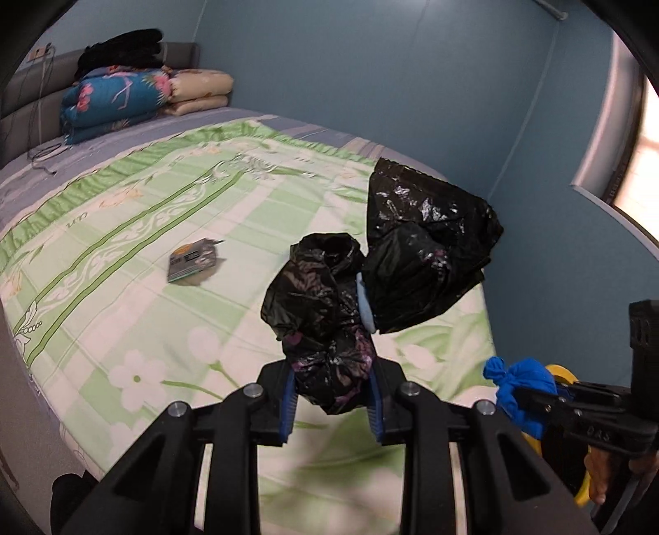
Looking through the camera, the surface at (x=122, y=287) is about 26.8cm away.
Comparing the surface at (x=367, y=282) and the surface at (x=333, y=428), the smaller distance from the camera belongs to the surface at (x=367, y=282).
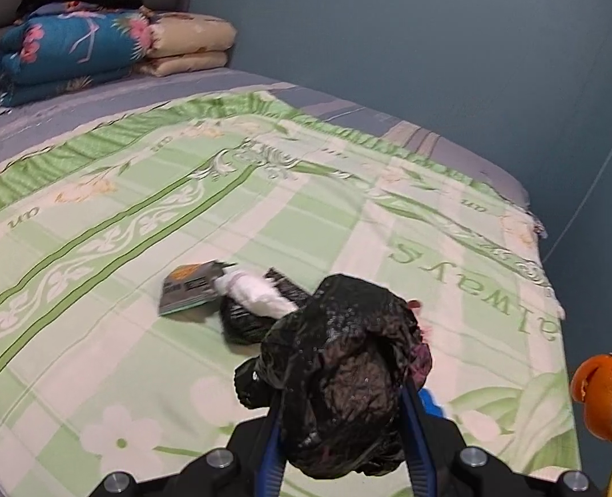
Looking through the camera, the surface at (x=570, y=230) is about 137.7cm away.
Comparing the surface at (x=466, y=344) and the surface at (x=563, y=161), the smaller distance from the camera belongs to the surface at (x=466, y=344).
